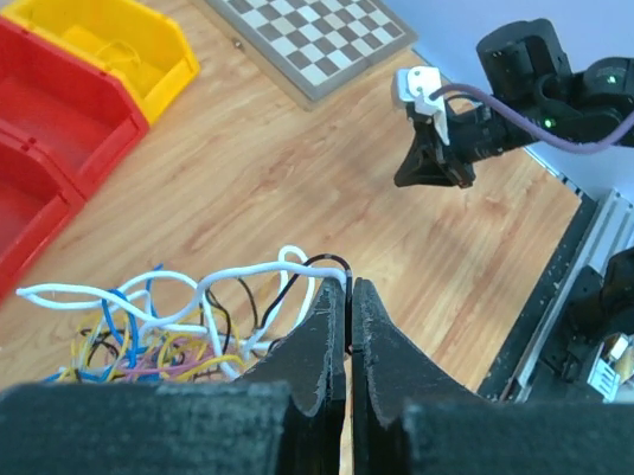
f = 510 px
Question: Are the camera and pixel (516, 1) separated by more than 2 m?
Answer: no

